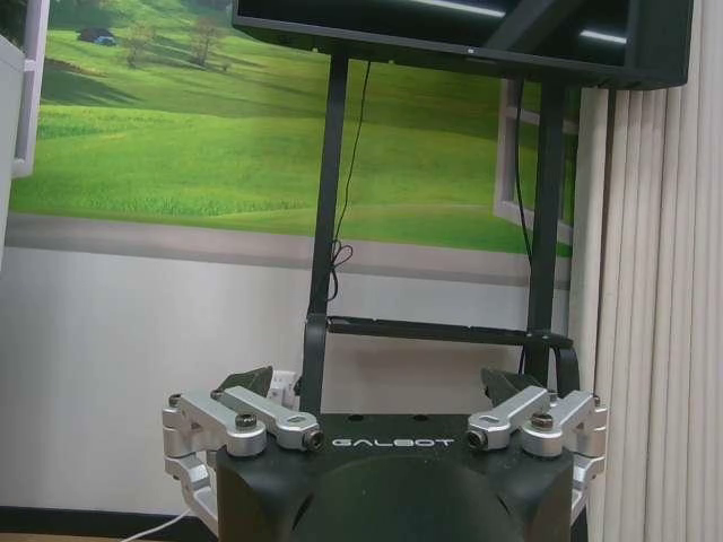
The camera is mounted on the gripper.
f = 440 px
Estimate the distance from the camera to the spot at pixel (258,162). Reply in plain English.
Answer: About 112 cm.
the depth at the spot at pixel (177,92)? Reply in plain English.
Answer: Close to 111 cm.
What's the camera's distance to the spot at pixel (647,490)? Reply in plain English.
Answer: About 99 cm from the camera.
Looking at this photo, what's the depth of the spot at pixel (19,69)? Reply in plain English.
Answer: It's about 84 cm away.
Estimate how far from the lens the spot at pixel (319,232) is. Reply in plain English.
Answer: I'd estimate 98 cm.
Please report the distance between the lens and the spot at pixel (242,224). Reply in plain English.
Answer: It's about 111 cm away.
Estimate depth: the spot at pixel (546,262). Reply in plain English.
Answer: The depth is 103 cm.
